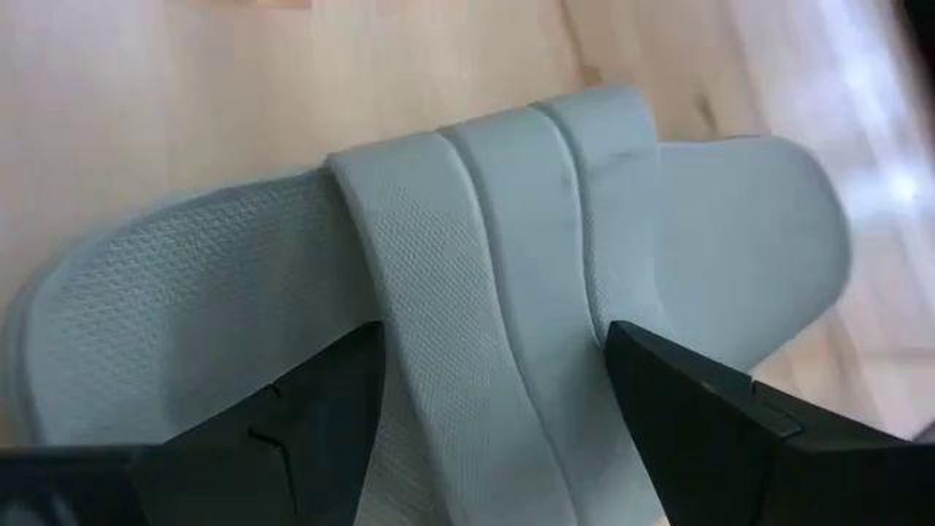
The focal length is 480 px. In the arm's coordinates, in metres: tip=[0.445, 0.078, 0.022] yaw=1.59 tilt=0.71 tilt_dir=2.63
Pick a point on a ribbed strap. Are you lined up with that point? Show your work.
Ribbed strap: at (482, 249)
Where the gripper would land, going straight down: (511, 339)
Offset right in the picture ~ -0.014 m
Offset up in the picture ~ 0.017 m
Picture right, in the arm's axes = (cos(yaw), sin(yaw)) = (cos(1.59), sin(1.59)) = (-0.019, 1.000)
Picture up, in the arm's axes = (-sin(yaw), cos(yaw)) = (-1.000, -0.019)
Move = offset right * picture right + offset up * picture up = -0.014 * (-0.019, 1.000) + 0.017 * (-1.000, -0.019) = (-0.017, -0.014) m
Target = tip + move = (0.445, 0.078) + (-0.017, -0.014) = (0.428, 0.064) m
Distance to move = sqrt((-0.017)**2 + (-0.014)**2) = 0.022 m
Lined up (within 0.02 m)? 0.022 >= 0.02, so no
